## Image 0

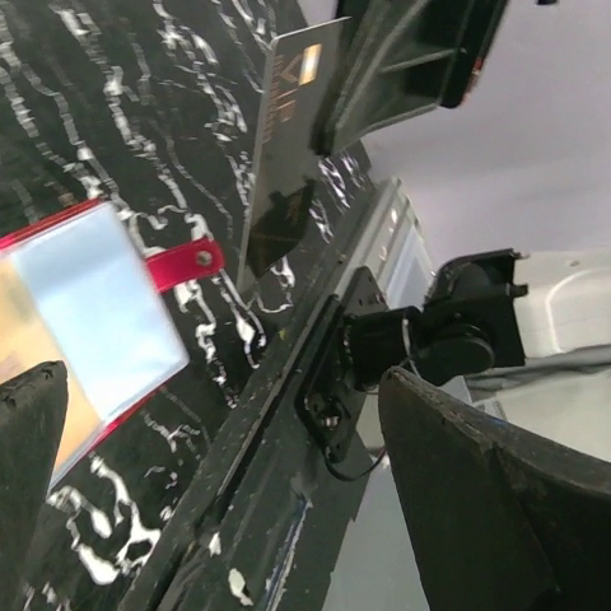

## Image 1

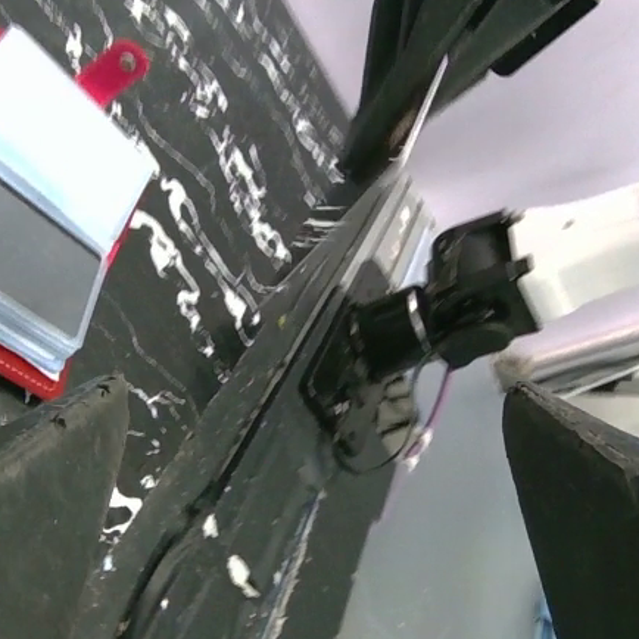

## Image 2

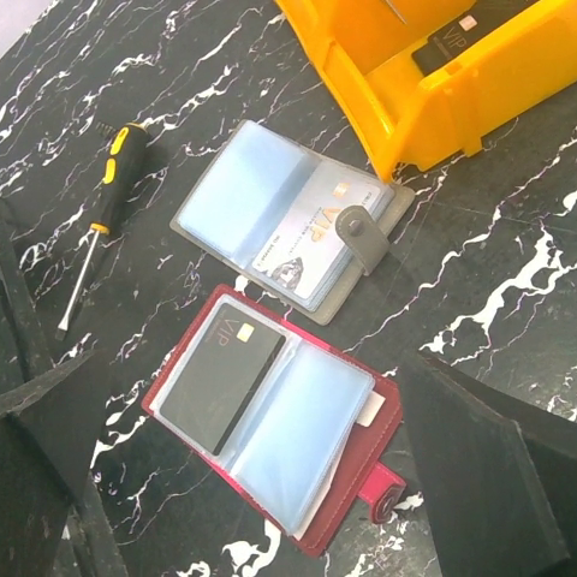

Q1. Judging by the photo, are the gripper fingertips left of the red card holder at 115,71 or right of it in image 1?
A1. right

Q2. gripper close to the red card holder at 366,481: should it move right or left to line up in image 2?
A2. right

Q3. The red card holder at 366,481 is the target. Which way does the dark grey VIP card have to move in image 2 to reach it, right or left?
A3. right

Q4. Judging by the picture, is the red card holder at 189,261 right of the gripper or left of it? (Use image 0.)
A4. left

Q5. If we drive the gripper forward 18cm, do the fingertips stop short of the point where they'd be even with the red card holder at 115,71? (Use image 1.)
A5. yes

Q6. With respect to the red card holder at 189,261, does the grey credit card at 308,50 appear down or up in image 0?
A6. up

